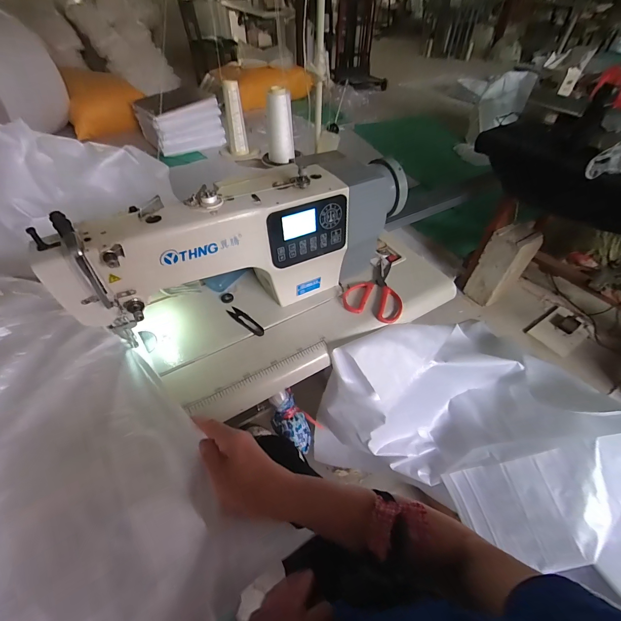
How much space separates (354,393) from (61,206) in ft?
3.725

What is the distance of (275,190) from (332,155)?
20.7 cm

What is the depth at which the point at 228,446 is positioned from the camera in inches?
13.30

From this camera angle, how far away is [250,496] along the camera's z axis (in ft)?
1.042

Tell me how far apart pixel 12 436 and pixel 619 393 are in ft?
6.308

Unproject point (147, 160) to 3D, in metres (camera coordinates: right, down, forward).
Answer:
(-0.860, -0.793, 1.684)

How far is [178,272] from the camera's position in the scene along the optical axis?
485 mm

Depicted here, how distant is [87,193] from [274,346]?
1.093 m

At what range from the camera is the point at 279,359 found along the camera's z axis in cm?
56.9

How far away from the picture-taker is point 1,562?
369mm

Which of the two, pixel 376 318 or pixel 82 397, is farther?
pixel 376 318

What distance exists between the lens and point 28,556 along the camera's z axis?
14.71 inches

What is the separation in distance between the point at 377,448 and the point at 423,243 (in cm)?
161.4

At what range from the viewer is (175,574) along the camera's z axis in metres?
0.319

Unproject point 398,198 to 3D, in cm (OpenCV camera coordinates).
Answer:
(17.7, -22.4, 64.0)

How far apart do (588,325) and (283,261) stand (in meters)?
1.671

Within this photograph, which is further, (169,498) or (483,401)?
(483,401)

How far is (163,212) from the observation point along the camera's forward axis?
18.28 inches

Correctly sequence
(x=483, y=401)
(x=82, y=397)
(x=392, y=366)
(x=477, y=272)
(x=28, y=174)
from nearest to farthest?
(x=82, y=397) → (x=392, y=366) → (x=483, y=401) → (x=28, y=174) → (x=477, y=272)

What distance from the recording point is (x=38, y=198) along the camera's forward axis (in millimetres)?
965

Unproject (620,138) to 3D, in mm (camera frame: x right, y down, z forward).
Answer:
(1071, -593, 1100)

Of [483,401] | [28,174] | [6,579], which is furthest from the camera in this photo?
[28,174]

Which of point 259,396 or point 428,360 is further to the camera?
point 428,360
